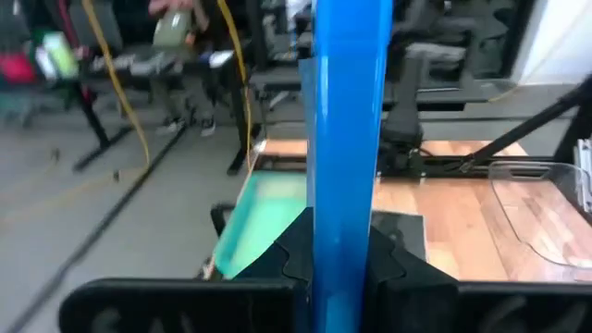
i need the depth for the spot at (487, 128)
8.0 feet

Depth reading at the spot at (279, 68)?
3.5 feet

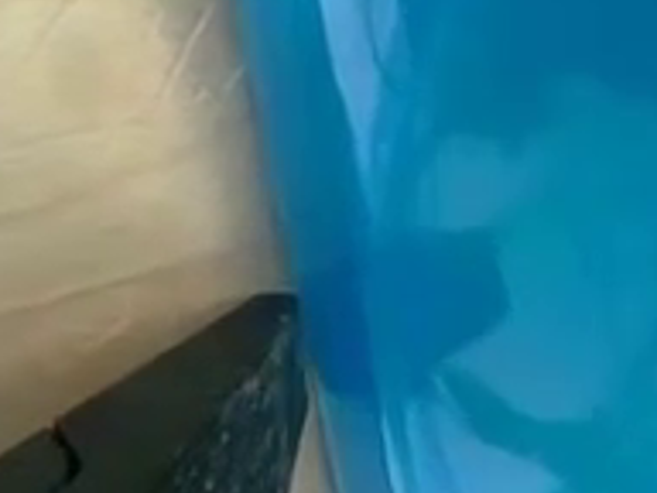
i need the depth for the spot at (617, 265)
0.4 feet

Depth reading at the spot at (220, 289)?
0.3 feet

